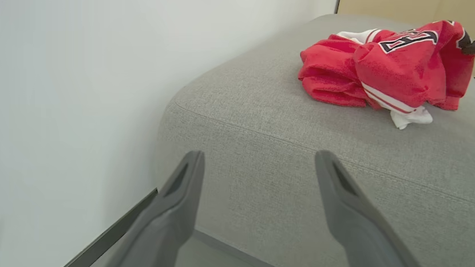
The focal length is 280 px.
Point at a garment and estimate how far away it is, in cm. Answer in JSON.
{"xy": [394, 70], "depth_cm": 31.5}
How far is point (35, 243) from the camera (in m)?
0.40
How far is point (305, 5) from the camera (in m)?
1.24
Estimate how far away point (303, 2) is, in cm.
118.3
